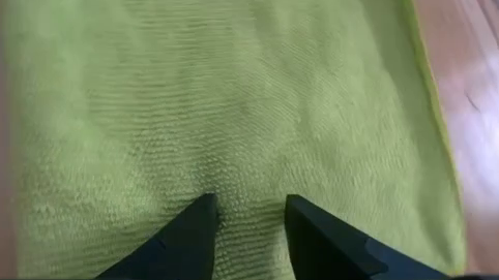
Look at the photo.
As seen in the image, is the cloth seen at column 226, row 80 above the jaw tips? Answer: Yep.
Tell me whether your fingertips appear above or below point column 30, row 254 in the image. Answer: The fingertips appear above point column 30, row 254 in the image.
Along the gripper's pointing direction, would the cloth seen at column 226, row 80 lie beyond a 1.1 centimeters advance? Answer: yep
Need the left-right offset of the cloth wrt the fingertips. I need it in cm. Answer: That's 0.8 centimeters left.
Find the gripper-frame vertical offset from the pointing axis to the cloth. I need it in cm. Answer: 3.8 centimeters up in the tool frame.
